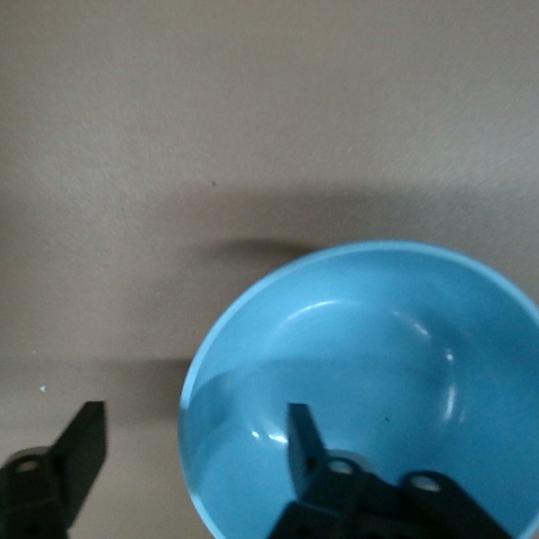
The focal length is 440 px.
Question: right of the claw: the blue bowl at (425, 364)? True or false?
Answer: True

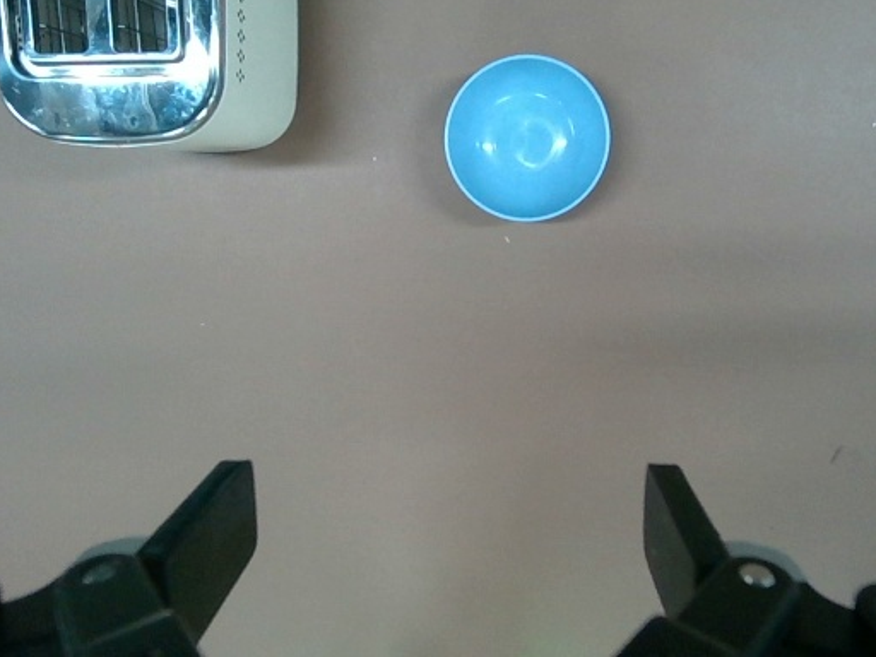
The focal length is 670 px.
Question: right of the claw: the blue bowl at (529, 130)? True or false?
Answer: True

